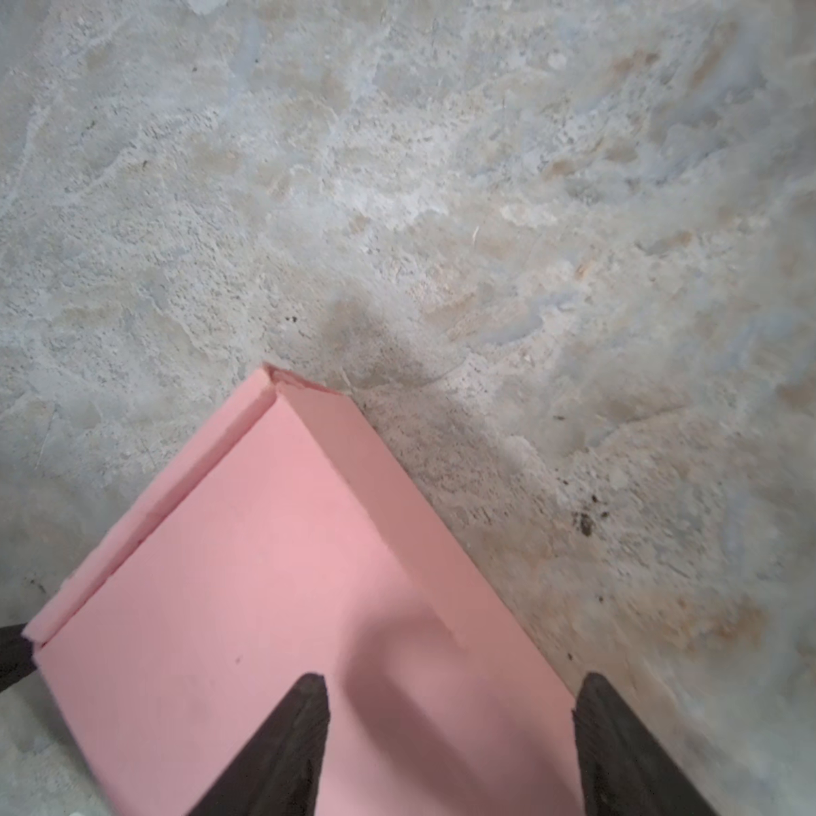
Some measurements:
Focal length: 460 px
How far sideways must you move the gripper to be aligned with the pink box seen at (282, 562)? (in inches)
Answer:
left by 1.4
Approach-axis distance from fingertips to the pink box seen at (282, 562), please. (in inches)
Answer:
0.9
